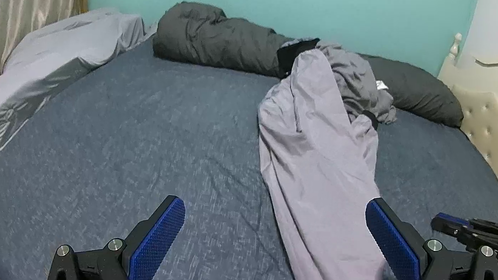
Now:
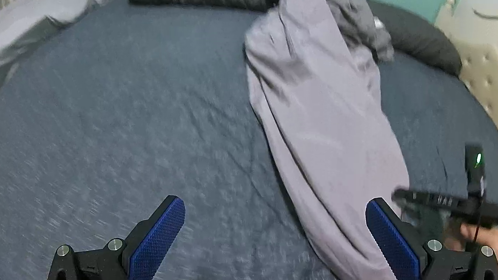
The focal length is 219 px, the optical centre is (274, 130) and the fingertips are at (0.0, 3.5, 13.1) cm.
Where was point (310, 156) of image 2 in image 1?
[305, 219]
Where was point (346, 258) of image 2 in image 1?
out of view
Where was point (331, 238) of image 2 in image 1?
out of view
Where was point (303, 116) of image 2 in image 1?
[303, 187]
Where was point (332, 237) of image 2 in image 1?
out of view
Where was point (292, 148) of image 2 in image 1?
[292, 212]
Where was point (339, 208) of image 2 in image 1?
[323, 260]
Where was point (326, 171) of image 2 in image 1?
[317, 231]
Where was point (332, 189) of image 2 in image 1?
[320, 244]
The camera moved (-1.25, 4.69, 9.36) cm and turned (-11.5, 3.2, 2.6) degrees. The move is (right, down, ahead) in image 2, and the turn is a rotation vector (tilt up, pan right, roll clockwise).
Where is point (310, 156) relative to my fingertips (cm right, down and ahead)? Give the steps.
Same point in image 1: (305, 219)
Lens distortion: too large to triangulate
Depth ≈ 29.8 cm
Right of the camera = (x - centre x) · depth / focal length = (310 - 274) · 29.8 / 219 = 4.9 cm
Down from the camera = (y - centre y) · depth / focal length = (156 - 130) · 29.8 / 219 = 3.5 cm
Offset = (right, down, depth) - fingertips = (4.9, 3.5, 29.8) - (0.0, 3.5, 13.1) = (4.9, 0.0, 16.7) cm
Would closing now pinch that exact spot? no
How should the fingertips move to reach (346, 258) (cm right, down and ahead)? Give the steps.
Same point in image 1: out of view, so can't triangulate
Depth ≈ 23.7 cm
Right of the camera ≈ 9.3 cm
Down from the camera ≈ 16.4 cm
Offset = (right, down, depth) - fingertips = (9.3, 16.4, 23.7) - (0.0, 3.5, 13.1) = (9.3, 12.9, 10.6) cm
Would closing now pinch that exact spot? no
